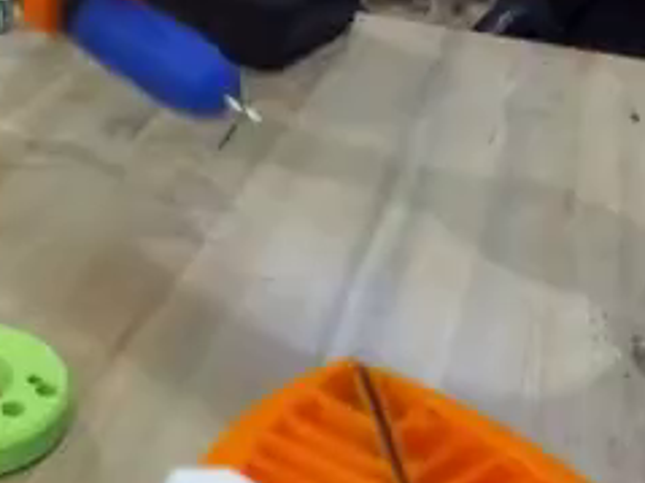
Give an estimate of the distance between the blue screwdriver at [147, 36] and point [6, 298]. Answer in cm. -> approximately 15.1 centimeters
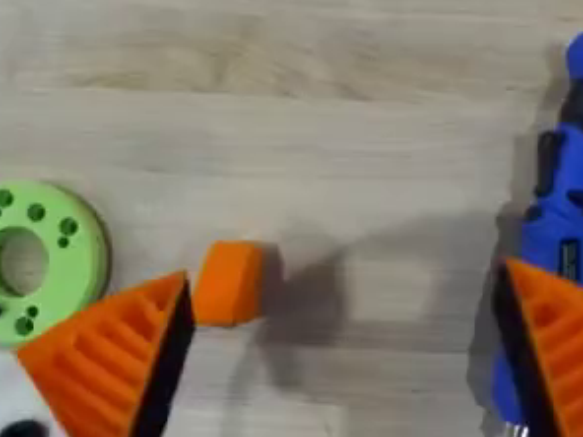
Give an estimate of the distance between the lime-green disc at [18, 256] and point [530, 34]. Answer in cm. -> approximately 31.2 centimeters
